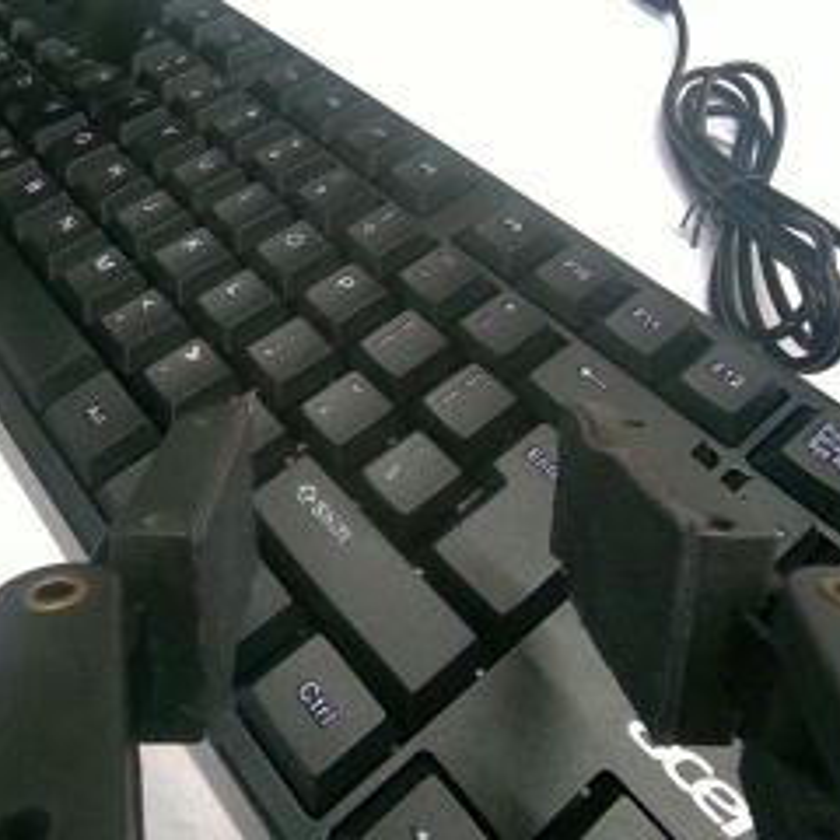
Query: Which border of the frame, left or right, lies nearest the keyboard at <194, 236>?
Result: left
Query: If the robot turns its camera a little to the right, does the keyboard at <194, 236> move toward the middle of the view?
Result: no
